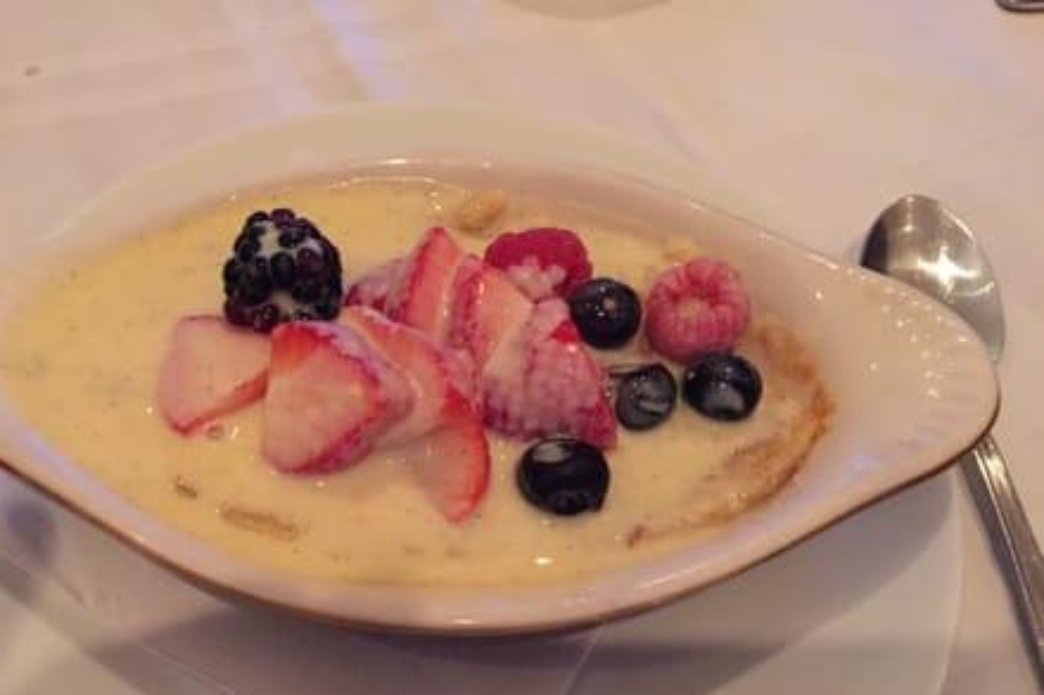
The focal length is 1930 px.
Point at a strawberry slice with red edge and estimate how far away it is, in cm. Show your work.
Location: (546, 383)
Endpoints: (516, 333), (599, 447)
Span in pixels = sqrt((599 - 516)^2 + (447 - 333)^2) = 141 px
True span ≈ 2.5 cm
Depth = focal length * true span / span in pixels = 1930 * 2.5 / 141 = 34.2 cm
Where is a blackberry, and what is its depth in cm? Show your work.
Location: (281, 273)
Endpoints: (224, 304), (333, 245)
Span in pixels = sqrt((333 - 224)^2 + (304 - 245)^2) = 124 px
True span ≈ 2.3 cm
Depth = focal length * true span / span in pixels = 1930 * 2.3 / 124 = 35.8 cm
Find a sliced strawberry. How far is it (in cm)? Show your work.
Location: (433, 416)
Endpoints: (371, 309), (475, 506)
Span in pixels = sqrt((475 - 371)^2 + (506 - 309)^2) = 223 px
True span ≈ 4.0 cm
Depth = focal length * true span / span in pixels = 1930 * 4.0 / 223 = 34.6 cm
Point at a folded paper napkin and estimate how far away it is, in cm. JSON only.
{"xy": [304, 665], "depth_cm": 34.2}
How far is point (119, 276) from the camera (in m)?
0.387
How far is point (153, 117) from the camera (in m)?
0.467
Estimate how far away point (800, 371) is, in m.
0.364
